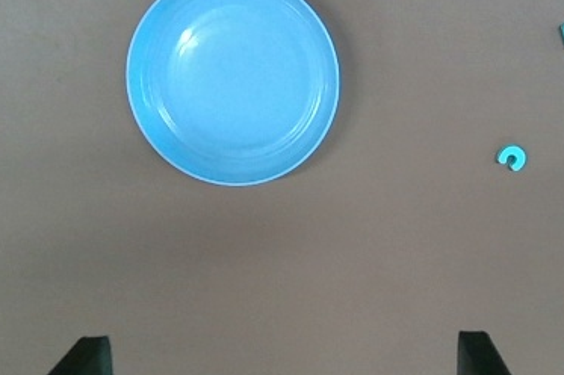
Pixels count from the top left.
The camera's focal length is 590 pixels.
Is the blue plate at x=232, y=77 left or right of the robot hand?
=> left
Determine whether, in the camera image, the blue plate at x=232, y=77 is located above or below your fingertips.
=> above
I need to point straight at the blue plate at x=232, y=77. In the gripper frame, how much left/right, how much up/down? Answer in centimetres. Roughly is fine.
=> left 8 centimetres, then up 7 centimetres
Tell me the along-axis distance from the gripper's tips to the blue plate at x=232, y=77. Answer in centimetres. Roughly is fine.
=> ~40 centimetres
